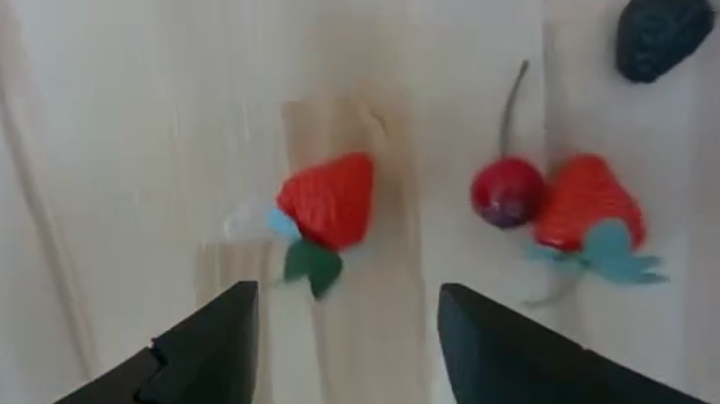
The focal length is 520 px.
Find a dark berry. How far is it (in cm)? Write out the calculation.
Location: (664, 32)
Edge pixels: (629, 1), (685, 58)
Span in pixels = √((685 − 629)² + (58 − 1)²) = 80 px
True span ≈ 2.4 cm
Depth = focal length × true span / span in pixels = 520 × 2.4 / 80 = 15.6 cm
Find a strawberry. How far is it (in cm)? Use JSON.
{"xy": [328, 202], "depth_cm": 16.5}
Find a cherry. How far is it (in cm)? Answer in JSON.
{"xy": [508, 189], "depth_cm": 16.7}
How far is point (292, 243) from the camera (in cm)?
17.4
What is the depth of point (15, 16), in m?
0.183
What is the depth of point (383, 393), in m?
0.213
